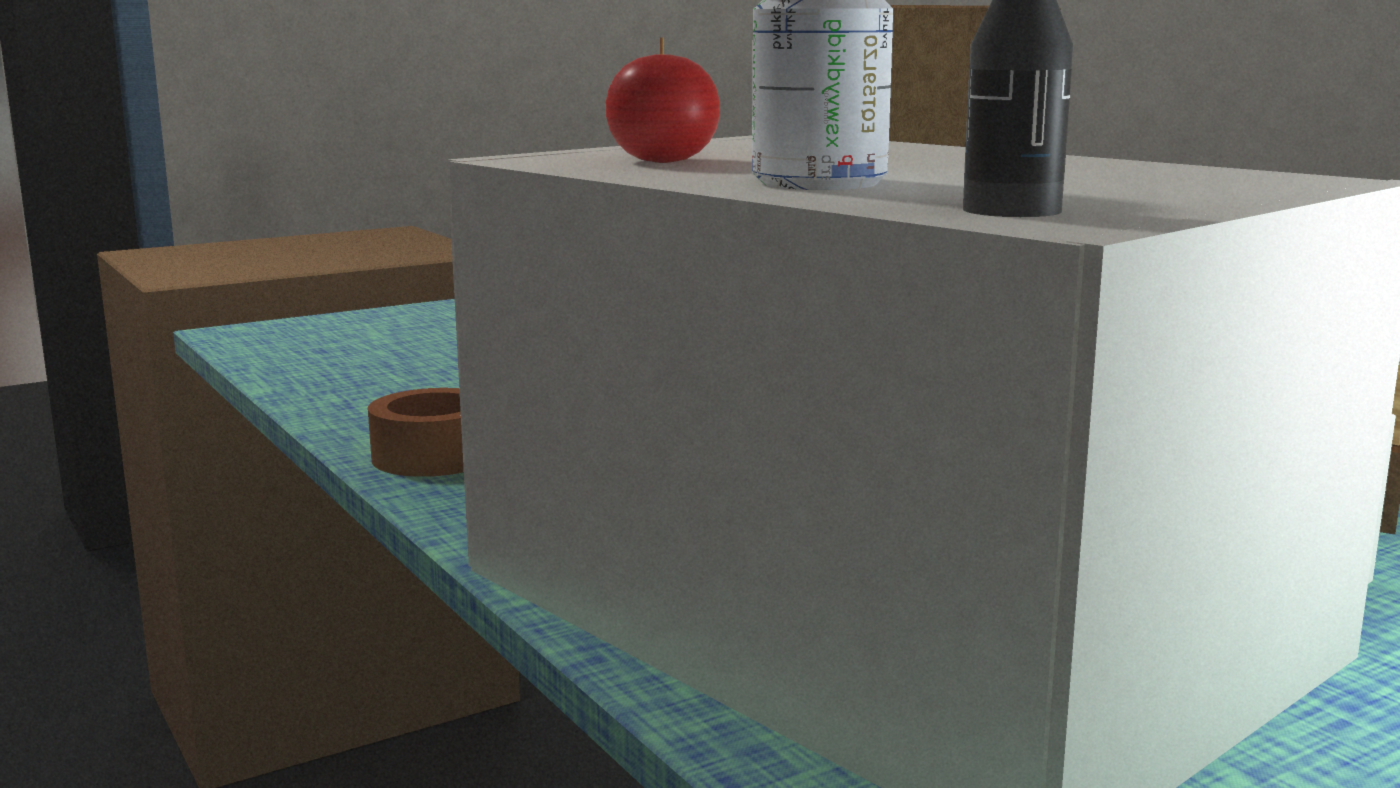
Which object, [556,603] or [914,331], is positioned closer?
[914,331]

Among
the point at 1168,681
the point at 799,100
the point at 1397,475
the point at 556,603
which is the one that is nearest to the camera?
the point at 1168,681

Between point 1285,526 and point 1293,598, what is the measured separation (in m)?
0.051

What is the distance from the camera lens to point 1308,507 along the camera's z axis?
708 millimetres

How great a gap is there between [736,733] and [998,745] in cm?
16.3

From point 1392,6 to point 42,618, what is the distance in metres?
3.746

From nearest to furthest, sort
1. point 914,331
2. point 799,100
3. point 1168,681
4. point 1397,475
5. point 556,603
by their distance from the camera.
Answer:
1. point 914,331
2. point 1168,681
3. point 799,100
4. point 556,603
5. point 1397,475

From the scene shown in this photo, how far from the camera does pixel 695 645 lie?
759 mm

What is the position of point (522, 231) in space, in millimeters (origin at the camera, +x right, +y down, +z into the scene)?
(-107, -98, 812)

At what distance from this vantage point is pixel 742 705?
0.737 metres

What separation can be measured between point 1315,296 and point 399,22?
458.2cm

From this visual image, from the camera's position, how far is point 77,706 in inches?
100.03

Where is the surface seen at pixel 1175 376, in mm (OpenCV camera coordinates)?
(206, -8, 583)

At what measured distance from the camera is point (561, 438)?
0.821 meters

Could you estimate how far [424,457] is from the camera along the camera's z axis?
1123 mm

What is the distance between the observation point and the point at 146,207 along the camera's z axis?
3.234 metres

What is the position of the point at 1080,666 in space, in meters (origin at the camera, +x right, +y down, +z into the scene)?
(0.163, 0.117, 0.577)

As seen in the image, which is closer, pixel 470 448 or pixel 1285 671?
pixel 1285 671

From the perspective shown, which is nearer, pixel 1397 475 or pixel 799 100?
pixel 799 100

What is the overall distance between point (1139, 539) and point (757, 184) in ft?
0.915

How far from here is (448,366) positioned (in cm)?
149.0

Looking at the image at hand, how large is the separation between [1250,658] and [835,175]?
1.082ft

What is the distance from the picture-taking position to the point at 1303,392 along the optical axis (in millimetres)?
676
